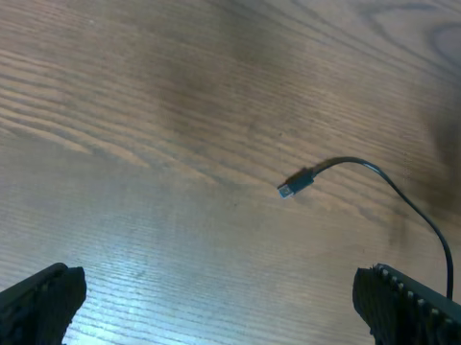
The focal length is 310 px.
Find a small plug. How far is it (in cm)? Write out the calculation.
Pixel: (301, 180)
Edge pixels: (279, 194), (312, 172)
Size in pixels = √((312 − 279)² + (194 − 172)²) = 40 px
Actual size ≈ 4.5 cm
Depth = focal length × actual size ÷ size in pixels = 310 × 4.5 ÷ 40 = 34.9 cm
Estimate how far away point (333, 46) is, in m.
0.369
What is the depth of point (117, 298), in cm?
31.3
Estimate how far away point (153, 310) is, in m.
0.317
